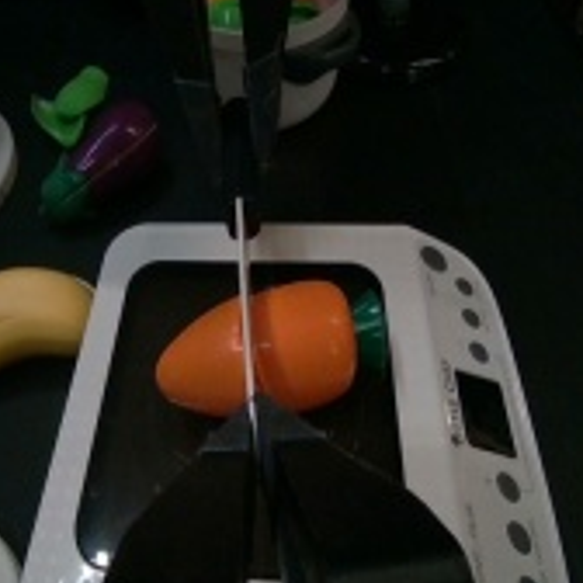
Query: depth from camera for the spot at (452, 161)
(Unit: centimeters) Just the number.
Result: 40.9
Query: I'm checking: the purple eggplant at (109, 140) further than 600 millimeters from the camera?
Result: no
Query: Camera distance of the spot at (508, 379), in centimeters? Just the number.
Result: 26.1
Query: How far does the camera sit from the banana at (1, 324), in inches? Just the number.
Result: 10.3
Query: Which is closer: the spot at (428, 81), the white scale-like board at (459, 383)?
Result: white scale-like board at (459, 383)
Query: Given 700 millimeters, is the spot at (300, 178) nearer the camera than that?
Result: yes
